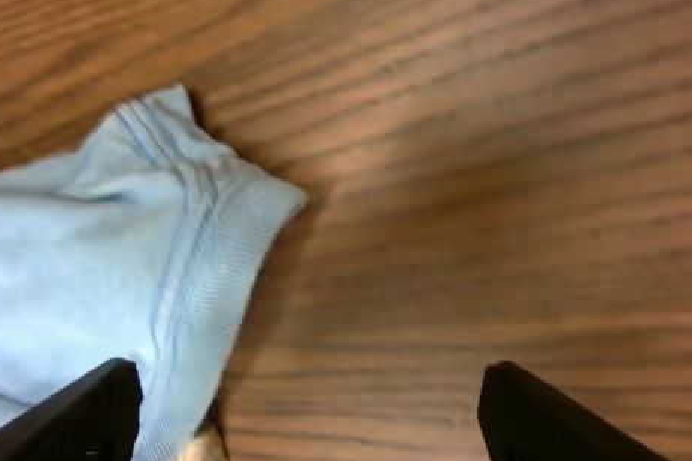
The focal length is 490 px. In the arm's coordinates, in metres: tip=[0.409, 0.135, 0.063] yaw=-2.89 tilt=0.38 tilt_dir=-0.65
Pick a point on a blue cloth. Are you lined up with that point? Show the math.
Blue cloth: at (39, 269)
Spot straight below the gripper: (360, 286)
Gap right in the image ~ -0.107 m
Gap up in the image ~ 0.004 m
Image right, in the arm's axes = (cos(yaw), sin(yaw)) = (cos(-2.89), sin(-2.89)) = (-0.969, -0.249)
Image up, in the arm's axes = (-sin(yaw), cos(yaw)) = (0.249, -0.969)
Move = gap right * image right + gap up * image up = -0.107 * (-0.969, -0.249) + 0.004 * (0.249, -0.969) = (0.105, 0.023) m
Goal = tip + move = (0.409, 0.135) + (0.105, 0.023) = (0.514, 0.158) m
Distance to move = sqrt(0.105**2 + 0.023**2) = 0.107 m
Lined up (within 0.02 m)? 0.107 >= 0.02, so no
